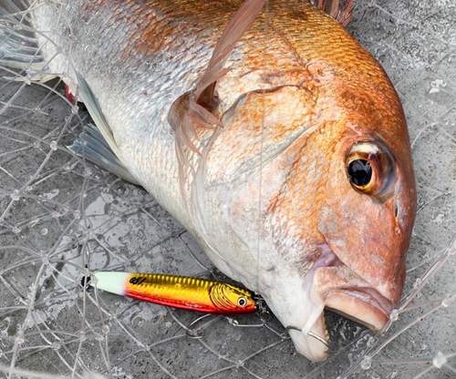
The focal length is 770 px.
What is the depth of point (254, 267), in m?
0.42
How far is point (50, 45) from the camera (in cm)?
55.0
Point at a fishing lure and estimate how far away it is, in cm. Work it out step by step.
Position in the image: (179, 291)
Opposite edges: (91, 279), (255, 302)
Apparent size = sqrt((255 - 91)^2 + (302 - 279)^2) = 166 px
True size: about 10.5 cm
Distance = focal length * true size / apparent size = 770 * 10.5 / 166 = 48.7 cm
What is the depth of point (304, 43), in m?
0.44
